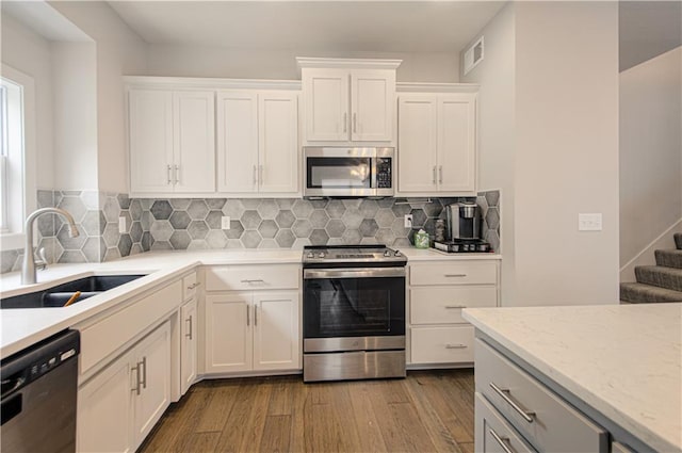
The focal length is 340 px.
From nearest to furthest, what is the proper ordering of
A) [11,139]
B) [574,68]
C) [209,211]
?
[11,139] → [574,68] → [209,211]

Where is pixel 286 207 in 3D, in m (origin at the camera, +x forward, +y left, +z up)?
(3.16, 0.50, 0.18)

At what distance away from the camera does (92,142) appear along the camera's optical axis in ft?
7.66

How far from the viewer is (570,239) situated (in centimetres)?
246

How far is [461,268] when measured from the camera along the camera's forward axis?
104 inches

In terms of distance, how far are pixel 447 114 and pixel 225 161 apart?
1.90 metres

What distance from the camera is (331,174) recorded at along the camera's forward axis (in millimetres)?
2773

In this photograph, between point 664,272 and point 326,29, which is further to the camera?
point 664,272

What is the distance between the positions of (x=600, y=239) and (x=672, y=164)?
9.04 ft

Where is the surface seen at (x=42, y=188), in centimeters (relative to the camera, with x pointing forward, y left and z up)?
(219, 190, 24)

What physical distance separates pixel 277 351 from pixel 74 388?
1488 mm

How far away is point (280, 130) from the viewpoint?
2.83 metres

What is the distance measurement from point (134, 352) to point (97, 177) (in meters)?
1.36

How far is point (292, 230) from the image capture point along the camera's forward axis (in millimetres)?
3170

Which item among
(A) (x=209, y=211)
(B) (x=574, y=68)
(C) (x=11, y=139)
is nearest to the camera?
(C) (x=11, y=139)

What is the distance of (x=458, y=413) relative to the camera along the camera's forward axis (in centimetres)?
215

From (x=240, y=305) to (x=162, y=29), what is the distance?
2.30m

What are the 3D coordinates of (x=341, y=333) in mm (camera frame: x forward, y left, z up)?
(2547, -4, -789)

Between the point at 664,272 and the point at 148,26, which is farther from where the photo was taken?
the point at 664,272

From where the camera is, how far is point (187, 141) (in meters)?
2.77

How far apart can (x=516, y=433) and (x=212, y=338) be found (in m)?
2.14

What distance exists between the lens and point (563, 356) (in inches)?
30.5

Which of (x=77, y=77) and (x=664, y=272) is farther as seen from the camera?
(x=664, y=272)
